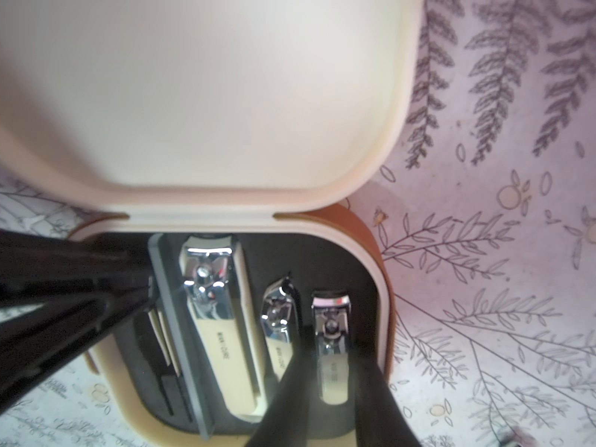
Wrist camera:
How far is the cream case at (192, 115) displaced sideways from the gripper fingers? It comes to 0.035 metres to the left.
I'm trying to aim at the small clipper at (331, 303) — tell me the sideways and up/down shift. 0.000 metres to the left and 0.024 metres up in the gripper frame.
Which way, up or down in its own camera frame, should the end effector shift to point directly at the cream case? Shift up, then it points at the cream case.
